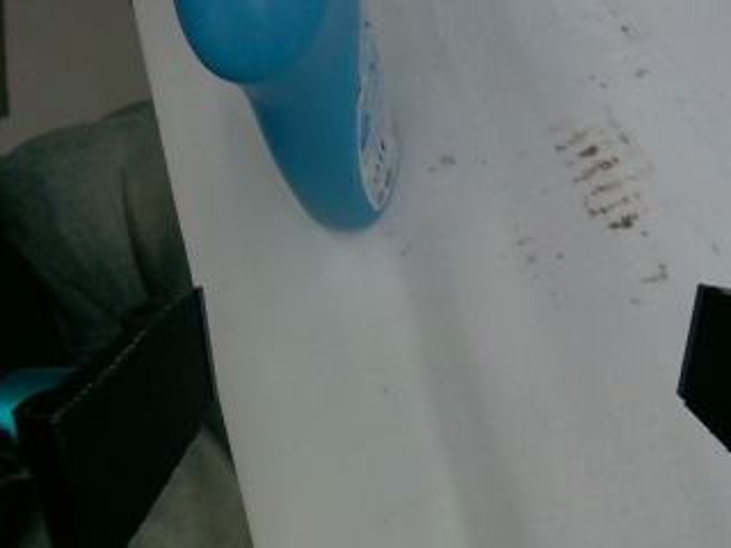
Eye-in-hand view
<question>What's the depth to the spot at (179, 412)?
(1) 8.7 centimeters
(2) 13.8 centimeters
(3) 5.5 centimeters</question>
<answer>1</answer>
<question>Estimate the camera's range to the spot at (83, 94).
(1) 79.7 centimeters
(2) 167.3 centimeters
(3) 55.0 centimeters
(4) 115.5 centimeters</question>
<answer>4</answer>
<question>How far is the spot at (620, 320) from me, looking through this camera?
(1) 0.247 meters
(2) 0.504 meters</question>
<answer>1</answer>
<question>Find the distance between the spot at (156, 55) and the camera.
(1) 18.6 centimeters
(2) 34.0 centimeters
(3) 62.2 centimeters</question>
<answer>2</answer>
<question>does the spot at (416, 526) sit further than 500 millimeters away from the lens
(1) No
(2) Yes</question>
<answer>1</answer>
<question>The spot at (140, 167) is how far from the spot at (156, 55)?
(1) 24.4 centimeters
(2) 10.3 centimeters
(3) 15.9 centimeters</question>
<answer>2</answer>
